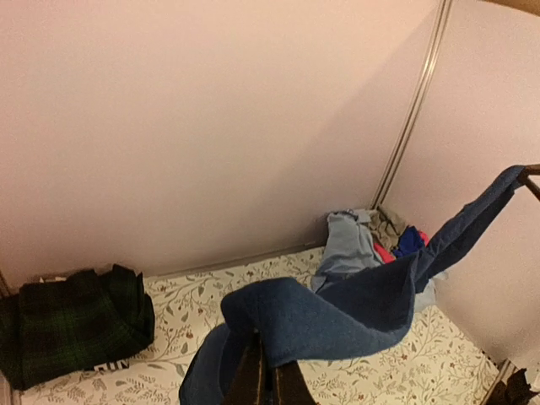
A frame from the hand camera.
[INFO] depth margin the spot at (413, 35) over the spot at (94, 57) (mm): 316
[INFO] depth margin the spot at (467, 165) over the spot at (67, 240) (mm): 209
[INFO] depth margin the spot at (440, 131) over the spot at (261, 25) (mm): 305
